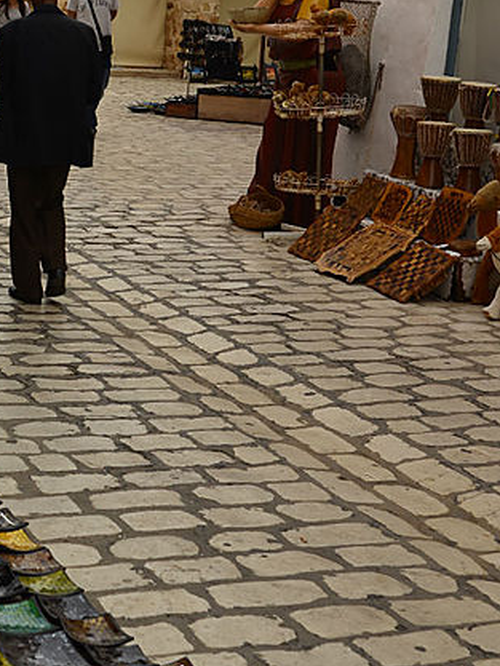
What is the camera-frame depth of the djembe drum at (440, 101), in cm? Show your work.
Edges: (440, 76), (440, 121)
True size across the view: about 28.9 cm
Size in the image = 121 - 76 = 45 px
Focal length: about 1380 px
Distance = focal length * true size / size in the image = 1380 * 28.9 / 45 = 886.3 cm
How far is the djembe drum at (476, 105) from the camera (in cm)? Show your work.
Edges: (476, 82), (476, 129)
True size across the view: about 29.9 cm
Size in the image = 129 - 82 = 47 px
Distance = focal length * true size / size in the image = 1380 * 29.9 / 47 = 877.9 cm
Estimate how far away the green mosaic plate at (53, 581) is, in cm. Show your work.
Edges: (15, 572), (82, 589)
True size across the view: about 18.8 cm
Size in the image = sqrt((82 - 15)^2 + (589 - 572)^2) = 69 px
Distance = focal length * true size / size in the image = 1380 * 18.8 / 69 = 376.0 cm
